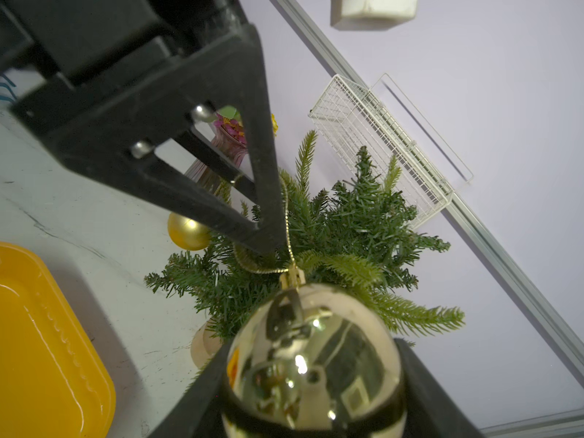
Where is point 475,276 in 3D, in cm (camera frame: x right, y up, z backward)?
(37.1, -10.8, -46.8)

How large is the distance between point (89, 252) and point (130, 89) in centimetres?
43.9

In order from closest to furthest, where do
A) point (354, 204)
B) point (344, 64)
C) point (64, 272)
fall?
point (354, 204) < point (64, 272) < point (344, 64)

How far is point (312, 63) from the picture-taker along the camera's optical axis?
58.7cm

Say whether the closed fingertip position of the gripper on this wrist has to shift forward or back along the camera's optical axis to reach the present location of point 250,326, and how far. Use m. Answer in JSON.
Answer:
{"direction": "back", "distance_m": 0.017}

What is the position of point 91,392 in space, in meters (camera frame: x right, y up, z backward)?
(-0.226, -0.184, -0.302)

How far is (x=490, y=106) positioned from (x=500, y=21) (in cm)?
12.4

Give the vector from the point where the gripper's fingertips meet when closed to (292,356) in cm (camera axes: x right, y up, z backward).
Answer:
(-0.8, 1.6, 3.1)

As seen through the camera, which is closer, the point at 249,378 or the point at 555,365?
the point at 249,378

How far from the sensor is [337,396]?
0.194 feet

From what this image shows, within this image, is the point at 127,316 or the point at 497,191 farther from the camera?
the point at 497,191

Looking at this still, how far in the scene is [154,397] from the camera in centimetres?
35.2

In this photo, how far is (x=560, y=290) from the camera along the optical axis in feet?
1.314

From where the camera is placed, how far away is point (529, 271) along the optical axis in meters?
0.418

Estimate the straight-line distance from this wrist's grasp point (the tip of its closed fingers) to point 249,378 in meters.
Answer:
0.038

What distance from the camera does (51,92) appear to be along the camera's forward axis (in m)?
0.065

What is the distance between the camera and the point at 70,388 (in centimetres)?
31.1

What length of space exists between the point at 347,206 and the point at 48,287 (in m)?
0.348

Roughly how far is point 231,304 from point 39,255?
32.8cm

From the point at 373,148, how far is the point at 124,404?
0.572m

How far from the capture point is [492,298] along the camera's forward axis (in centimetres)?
45.8

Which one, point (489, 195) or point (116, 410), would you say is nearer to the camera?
point (116, 410)

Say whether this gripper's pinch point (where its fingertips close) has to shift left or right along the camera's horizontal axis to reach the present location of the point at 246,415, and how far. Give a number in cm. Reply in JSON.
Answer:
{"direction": "left", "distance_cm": 1.9}

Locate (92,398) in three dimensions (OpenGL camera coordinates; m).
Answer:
(-0.222, -0.188, -0.299)

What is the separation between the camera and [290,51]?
615 mm

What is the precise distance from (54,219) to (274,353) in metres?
0.489

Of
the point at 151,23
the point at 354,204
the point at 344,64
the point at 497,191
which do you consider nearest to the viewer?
the point at 151,23
